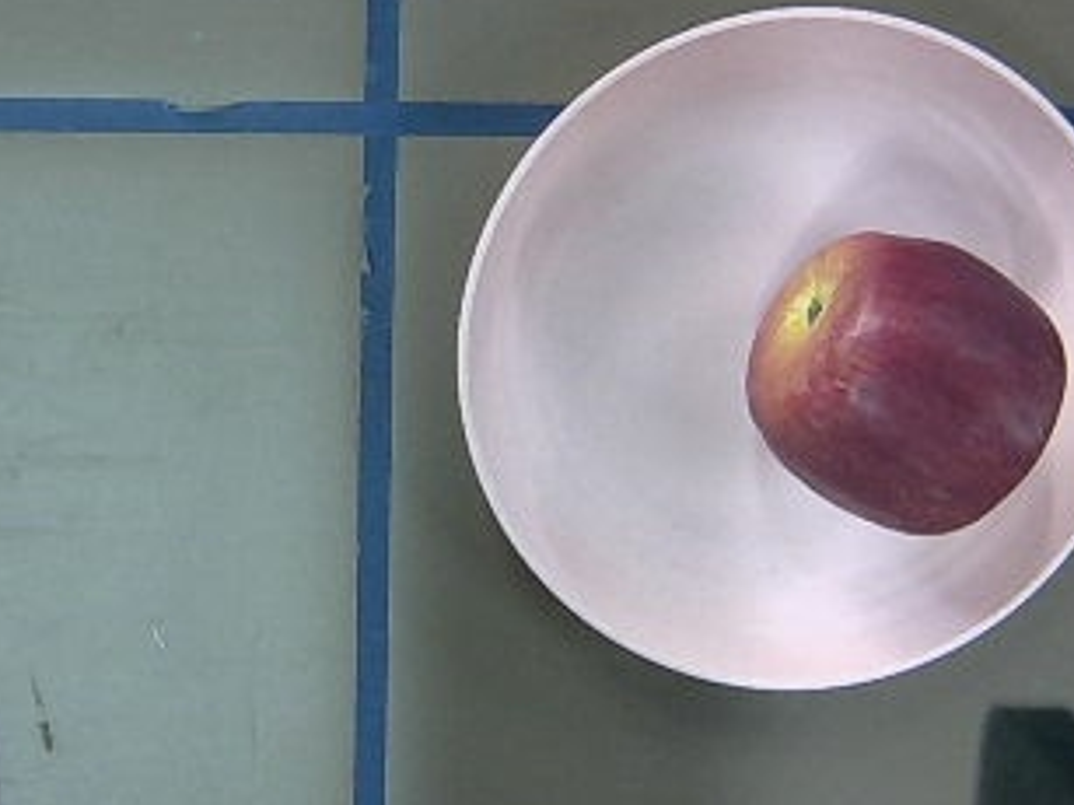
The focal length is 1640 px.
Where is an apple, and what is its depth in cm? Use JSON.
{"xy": [904, 376], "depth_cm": 41.6}
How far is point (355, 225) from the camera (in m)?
0.491
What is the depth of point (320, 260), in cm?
49.2
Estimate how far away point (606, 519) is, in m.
0.494
